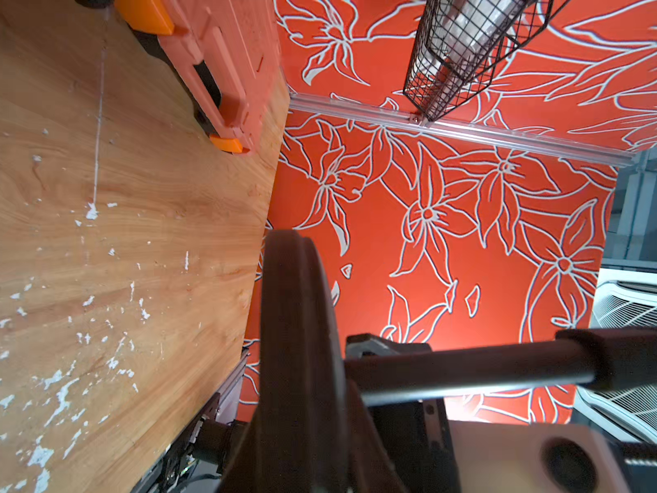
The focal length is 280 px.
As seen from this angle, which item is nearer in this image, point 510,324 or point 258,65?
point 258,65

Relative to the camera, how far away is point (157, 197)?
0.303m

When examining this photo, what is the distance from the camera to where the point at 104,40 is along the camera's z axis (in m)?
0.202

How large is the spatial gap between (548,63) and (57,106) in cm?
72.0

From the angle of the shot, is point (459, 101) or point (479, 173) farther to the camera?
point (479, 173)

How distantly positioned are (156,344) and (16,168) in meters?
0.259

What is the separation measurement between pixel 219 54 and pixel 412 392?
317mm

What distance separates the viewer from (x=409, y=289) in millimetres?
838

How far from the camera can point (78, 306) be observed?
227 mm

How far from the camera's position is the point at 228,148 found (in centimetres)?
39.2

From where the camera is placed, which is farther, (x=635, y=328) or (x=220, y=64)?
(x=220, y=64)

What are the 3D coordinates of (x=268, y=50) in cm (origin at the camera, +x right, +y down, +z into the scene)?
(-8.8, -26.7, 38.9)

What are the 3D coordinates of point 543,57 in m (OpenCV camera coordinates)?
(0.381, -0.317, 0.512)

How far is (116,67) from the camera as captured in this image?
0.217m

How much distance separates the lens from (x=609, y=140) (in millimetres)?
745

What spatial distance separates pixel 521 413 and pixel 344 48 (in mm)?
1008

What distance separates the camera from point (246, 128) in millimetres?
370
